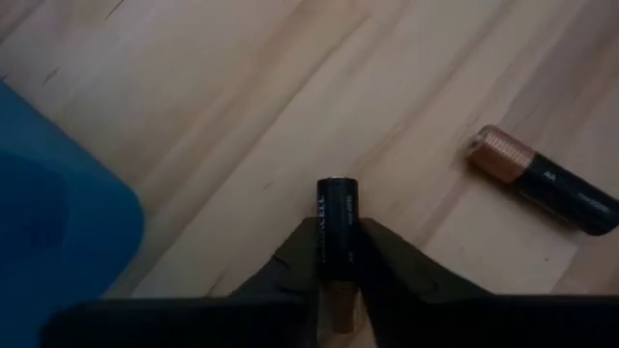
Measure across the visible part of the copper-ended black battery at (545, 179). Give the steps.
True span ~ 1.3 cm
Opposite edges: (533, 201), (555, 164)
Span in the image = sqrt((555 - 533)**2 + (201 - 164)**2) = 43 px
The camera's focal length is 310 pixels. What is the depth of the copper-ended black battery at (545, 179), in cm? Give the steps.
Depth = focal length * true span / span in the image = 310 * 1.3 / 43 = 9.4 cm
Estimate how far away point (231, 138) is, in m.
0.109
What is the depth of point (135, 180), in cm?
10.8
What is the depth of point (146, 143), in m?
0.110
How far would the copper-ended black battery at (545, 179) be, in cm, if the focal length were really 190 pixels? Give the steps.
Depth = focal length * true span / span in the image = 190 * 1.3 / 43 = 5.7 cm
